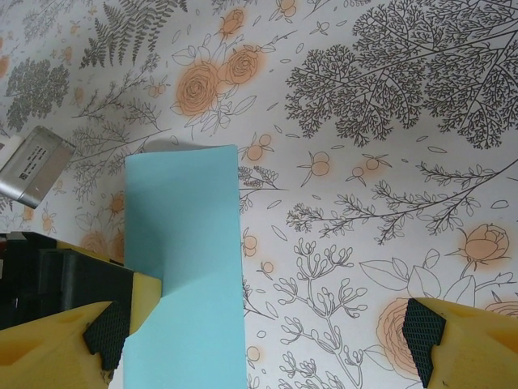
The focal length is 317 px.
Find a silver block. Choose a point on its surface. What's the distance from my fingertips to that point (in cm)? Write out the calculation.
Where the fingertips would meet: at (265, 315), depth ≈ 9.3 cm
Silver block: at (37, 167), depth ≈ 17.2 cm
Ahead = object depth - fingertip depth = 17.2 - 9.3 = 7.9 cm
Right of the fingertips ≈ -12.5 cm
Down from the fingertips ≈ -5.0 cm
Straight-line distance = √(ahead² + right² + down²) = √(7.9² + (-12.5)² + (-5.0)²) = 15.6 cm
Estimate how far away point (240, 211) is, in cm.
21.5
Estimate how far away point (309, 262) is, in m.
0.190
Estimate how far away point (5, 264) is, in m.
0.160
